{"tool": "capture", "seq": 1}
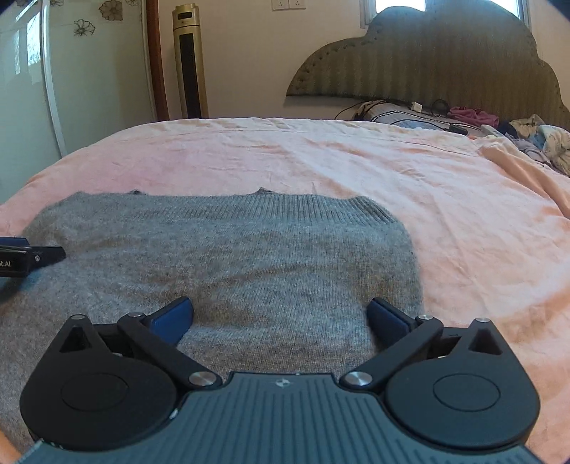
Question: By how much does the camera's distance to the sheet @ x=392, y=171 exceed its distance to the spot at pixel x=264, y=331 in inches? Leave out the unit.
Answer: 7.4

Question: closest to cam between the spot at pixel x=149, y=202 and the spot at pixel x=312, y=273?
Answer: spot at pixel x=312, y=273

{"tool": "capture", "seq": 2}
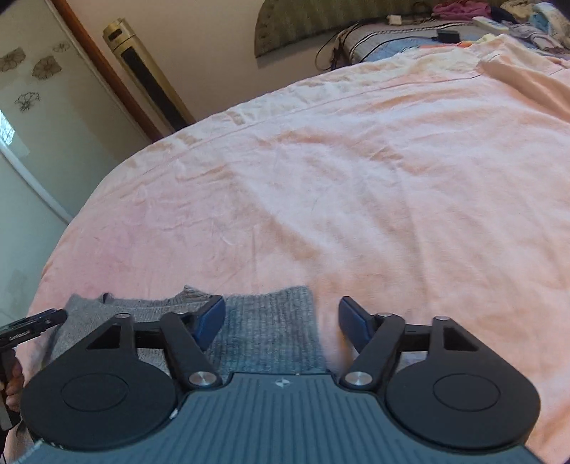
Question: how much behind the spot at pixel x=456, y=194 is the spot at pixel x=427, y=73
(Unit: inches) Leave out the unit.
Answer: 4.8

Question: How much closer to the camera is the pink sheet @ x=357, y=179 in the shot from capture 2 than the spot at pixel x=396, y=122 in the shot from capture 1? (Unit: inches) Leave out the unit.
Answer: 20.1

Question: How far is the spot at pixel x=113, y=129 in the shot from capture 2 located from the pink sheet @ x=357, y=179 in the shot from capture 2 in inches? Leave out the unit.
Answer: 54.5

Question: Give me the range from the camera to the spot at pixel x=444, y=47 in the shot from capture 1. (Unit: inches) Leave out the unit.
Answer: 33.8

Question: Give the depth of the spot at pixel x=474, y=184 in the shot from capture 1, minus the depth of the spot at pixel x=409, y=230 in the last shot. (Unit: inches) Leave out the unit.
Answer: 4.6

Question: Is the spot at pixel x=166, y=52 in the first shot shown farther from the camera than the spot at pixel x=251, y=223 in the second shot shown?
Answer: Yes.

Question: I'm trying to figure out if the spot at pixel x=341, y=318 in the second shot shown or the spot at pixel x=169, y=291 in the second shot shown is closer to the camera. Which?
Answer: spot at pixel x=341, y=318 in the second shot shown

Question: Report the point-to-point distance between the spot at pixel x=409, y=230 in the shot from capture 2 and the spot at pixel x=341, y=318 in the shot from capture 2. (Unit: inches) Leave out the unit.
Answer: 3.2

